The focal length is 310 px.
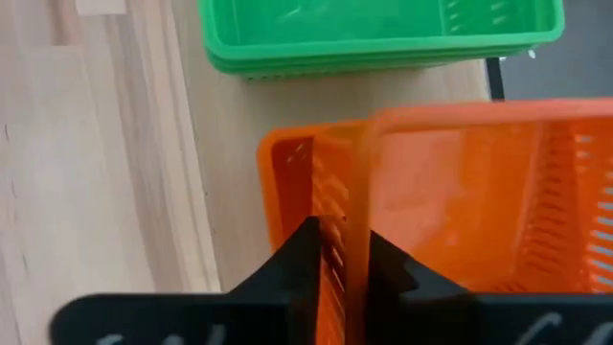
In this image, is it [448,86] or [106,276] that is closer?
[106,276]

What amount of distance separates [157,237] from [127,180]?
0.06 metres

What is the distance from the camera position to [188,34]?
30.9 cm

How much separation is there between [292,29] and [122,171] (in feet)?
0.73

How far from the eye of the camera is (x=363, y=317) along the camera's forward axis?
0.08 m

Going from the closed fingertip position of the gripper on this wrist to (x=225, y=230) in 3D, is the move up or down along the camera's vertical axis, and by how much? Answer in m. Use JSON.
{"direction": "down", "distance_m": 0.039}

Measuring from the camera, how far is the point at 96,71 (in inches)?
11.38

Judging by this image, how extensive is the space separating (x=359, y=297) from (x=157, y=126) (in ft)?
0.93

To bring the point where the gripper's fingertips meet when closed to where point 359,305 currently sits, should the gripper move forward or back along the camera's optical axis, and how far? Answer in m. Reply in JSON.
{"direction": "back", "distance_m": 0.028}

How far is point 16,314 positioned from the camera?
0.27 m

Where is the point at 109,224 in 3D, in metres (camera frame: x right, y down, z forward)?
(-0.184, 0.048, 0.292)

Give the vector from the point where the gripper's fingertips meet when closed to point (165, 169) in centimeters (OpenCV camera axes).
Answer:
(-14.7, -2.4, 19.5)

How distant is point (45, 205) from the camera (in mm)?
279

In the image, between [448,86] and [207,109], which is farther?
[448,86]

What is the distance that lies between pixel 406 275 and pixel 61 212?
0.33 metres

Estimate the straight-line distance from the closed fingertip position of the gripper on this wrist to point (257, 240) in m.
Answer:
0.23

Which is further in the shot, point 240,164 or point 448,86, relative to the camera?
point 448,86

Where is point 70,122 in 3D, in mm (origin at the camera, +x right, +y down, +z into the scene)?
(-216, -48, 284)

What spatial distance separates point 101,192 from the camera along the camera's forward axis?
0.952 ft

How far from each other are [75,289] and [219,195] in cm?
15.6

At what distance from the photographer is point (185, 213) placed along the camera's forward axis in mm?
310

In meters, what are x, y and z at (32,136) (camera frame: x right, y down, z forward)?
(-0.245, -0.034, 0.276)

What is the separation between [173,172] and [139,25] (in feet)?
0.48

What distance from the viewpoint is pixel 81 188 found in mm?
286

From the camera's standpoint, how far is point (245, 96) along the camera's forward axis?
324 millimetres
